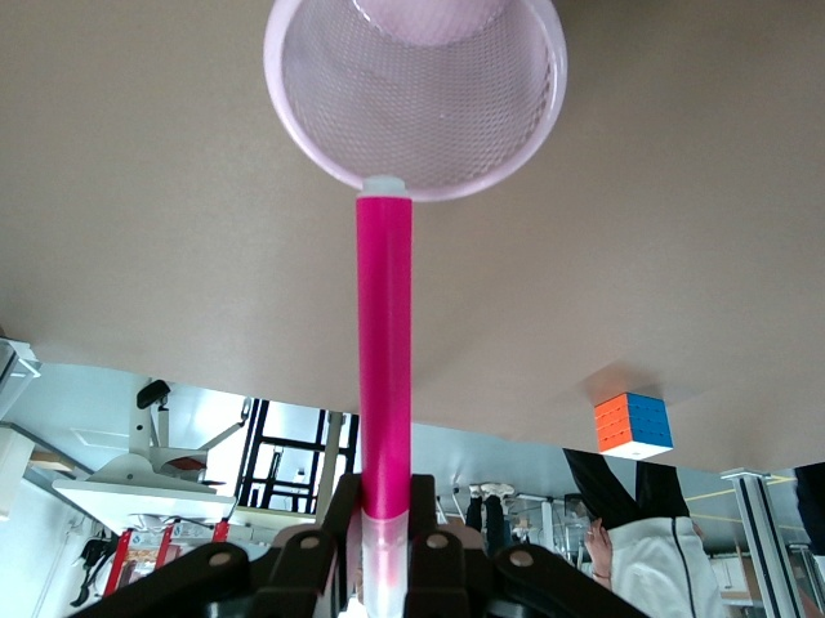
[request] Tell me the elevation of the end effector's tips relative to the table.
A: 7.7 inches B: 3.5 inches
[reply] A
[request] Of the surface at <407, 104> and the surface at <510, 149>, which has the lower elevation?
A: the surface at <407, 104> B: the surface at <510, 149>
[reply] A
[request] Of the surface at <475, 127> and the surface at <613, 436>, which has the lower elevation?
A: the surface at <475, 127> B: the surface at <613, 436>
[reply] B
